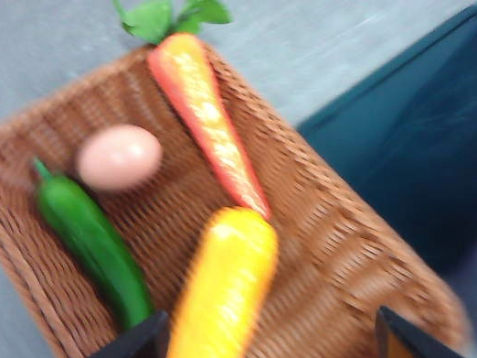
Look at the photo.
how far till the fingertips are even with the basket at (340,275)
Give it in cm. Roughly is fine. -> approximately 16 centimetres
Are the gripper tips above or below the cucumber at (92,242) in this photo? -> below
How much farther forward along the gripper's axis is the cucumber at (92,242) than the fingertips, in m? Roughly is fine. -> approximately 0.15 metres
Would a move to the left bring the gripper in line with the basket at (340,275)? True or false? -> false
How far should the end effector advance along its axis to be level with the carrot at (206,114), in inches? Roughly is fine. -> approximately 8 inches
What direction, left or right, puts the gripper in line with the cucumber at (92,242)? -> left
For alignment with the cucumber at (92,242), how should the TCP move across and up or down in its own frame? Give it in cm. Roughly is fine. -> left by 12 centimetres; down by 4 centimetres
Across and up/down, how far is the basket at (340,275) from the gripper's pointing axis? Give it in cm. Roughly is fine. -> right by 5 centimetres; down by 7 centimetres
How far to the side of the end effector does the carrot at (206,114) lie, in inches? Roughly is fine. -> left by 2 inches
